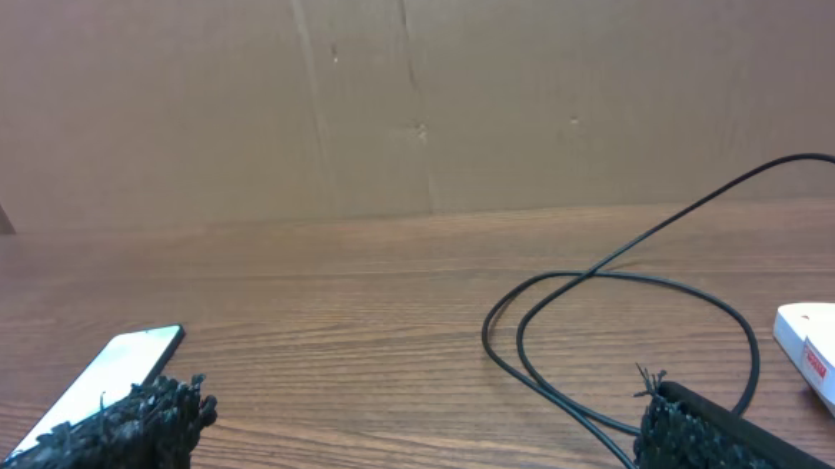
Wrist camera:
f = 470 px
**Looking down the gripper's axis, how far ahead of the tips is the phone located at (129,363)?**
Around 25.8cm

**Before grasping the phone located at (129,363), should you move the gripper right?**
No

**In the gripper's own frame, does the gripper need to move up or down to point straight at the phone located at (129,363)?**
Down

